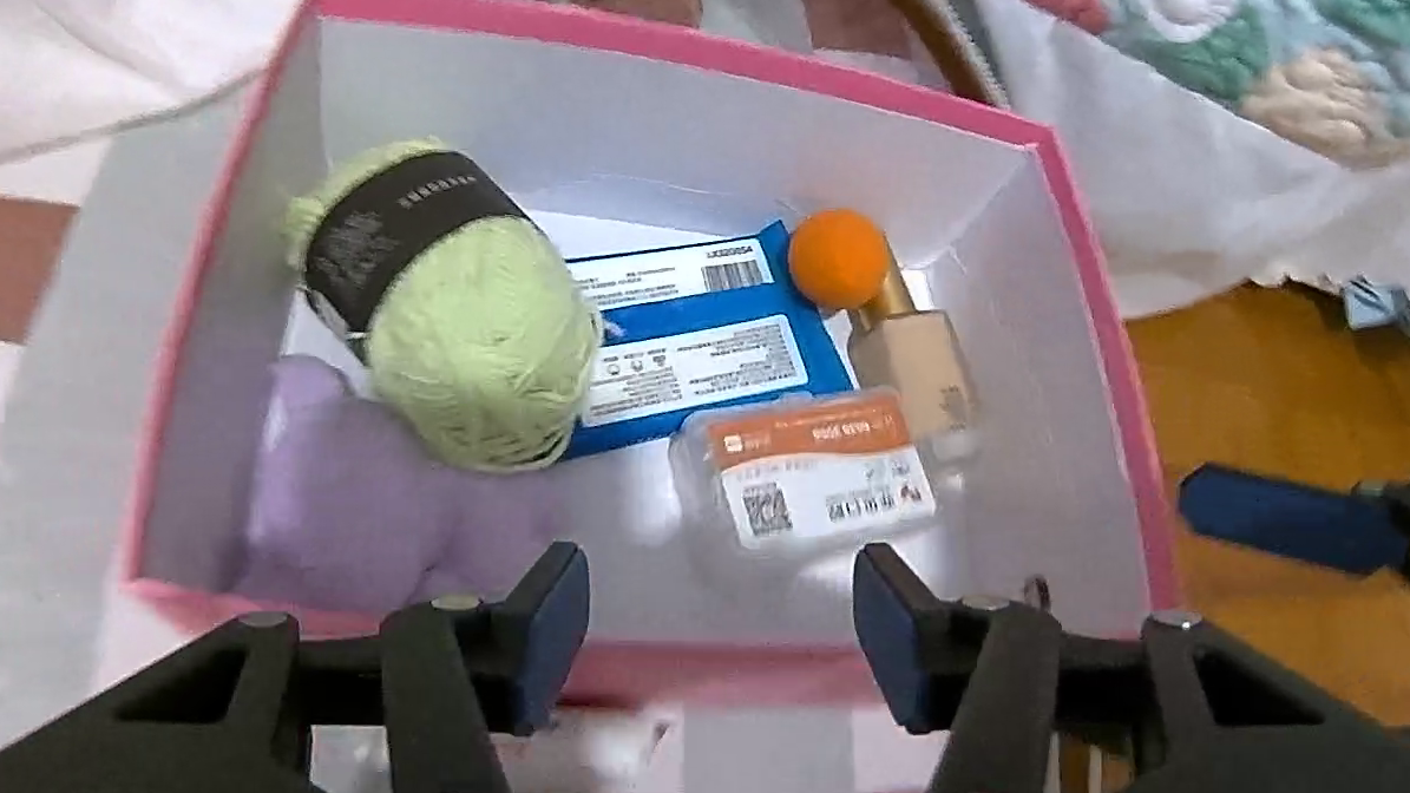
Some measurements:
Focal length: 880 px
For an arm entering from the left edge of the camera's view, which of the orange ball near 837,262 or the purple toy is first in line? the purple toy
Is the purple toy closest to the left or right edge of the photo? left
Which side of the frame, left or right, would you cut away to lose the flat blue pack while keeping the beige bottle near 923,362? left
